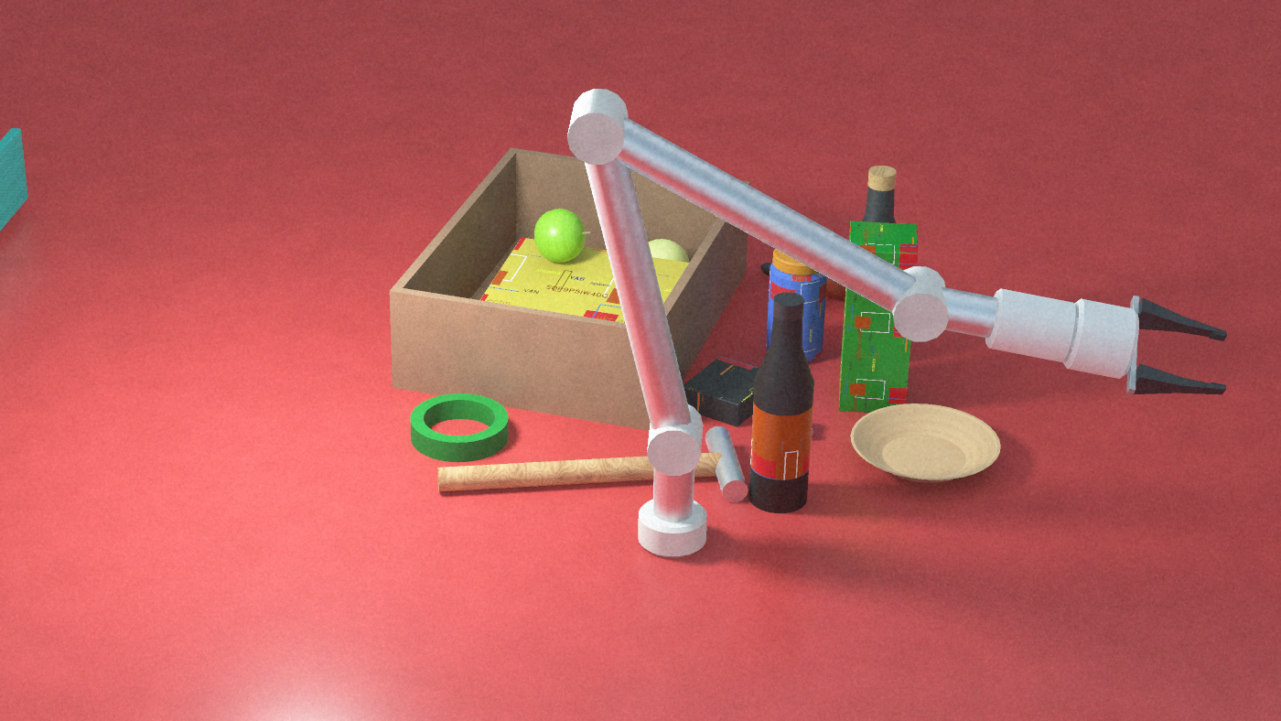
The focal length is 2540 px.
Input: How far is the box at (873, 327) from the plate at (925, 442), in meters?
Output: around 0.14 m
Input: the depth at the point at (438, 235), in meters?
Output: around 2.87 m
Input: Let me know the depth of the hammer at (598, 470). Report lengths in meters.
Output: around 2.62 m
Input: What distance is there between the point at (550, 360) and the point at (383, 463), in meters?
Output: around 0.21 m
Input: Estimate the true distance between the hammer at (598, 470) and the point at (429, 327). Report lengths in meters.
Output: around 0.27 m
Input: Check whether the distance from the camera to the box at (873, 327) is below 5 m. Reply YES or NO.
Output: YES
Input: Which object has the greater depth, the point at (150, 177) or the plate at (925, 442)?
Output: the point at (150, 177)
